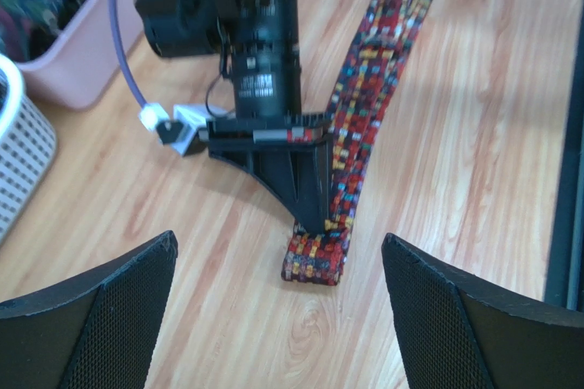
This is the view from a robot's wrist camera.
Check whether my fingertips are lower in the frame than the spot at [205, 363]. no
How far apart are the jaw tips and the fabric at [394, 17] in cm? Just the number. 34.6
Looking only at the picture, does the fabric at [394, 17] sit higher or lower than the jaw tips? higher
